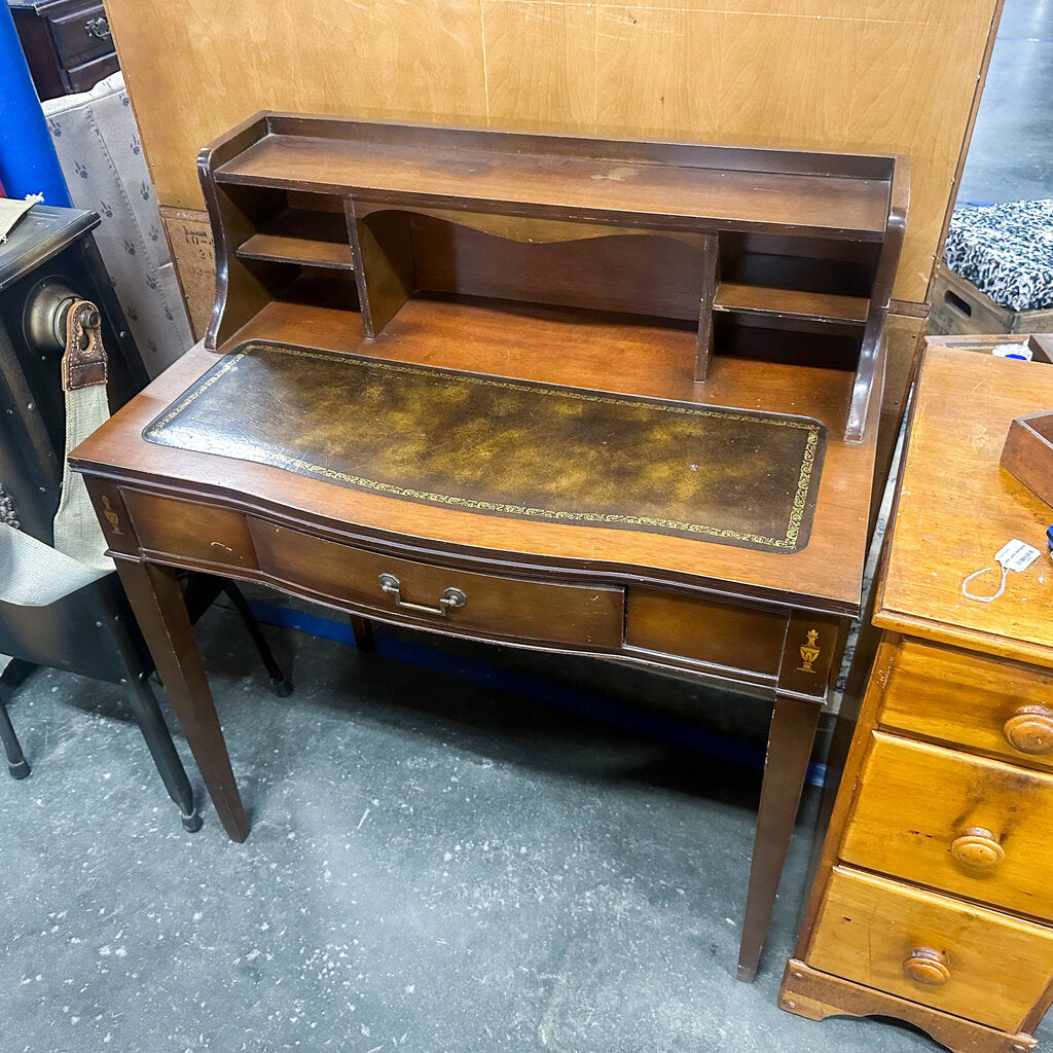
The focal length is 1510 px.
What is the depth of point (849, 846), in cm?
167.8
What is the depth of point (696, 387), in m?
1.744
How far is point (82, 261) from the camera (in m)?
1.994
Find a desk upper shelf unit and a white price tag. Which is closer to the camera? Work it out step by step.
Desk upper shelf unit: at (563, 233), depth ≈ 171.2 cm
White price tag: at (1007, 564), depth ≈ 148.1 cm
Comparison: 148.1 < 171.2
Closer: white price tag
